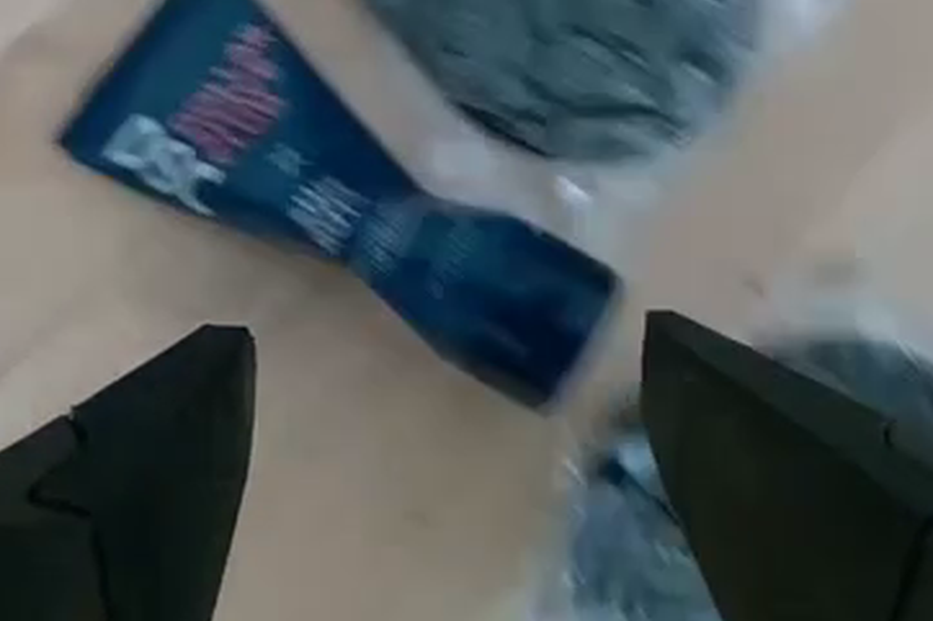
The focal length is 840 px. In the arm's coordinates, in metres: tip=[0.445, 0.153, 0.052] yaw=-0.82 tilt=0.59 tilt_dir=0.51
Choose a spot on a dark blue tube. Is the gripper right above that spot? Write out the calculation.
Dark blue tube: pixel (338, 199)
Spot straight below the gripper: (413, 346)
Gap right in the image ≈ -0.011 m
Gap up in the image ≈ 0.023 m
Image right, in the arm's axes = (cos(yaw), sin(yaw)) = (cos(-0.82), sin(-0.82)) = (0.682, -0.731)
Image up, in the arm's axes = (-sin(yaw), cos(yaw)) = (0.731, 0.682)
Move = gap right × image right + gap up × image up = -0.011 × (0.682, -0.731) + 0.023 × (0.731, 0.682) = (0.009, 0.024) m
New position = tip + move = (0.445, 0.153) + (0.009, 0.024) = (0.454, 0.177) m
Length of the move = √(0.009² + 0.024²) = 0.026 m
Lined up (within 0.02 m)? 0.026 ≥ 0.02, so no
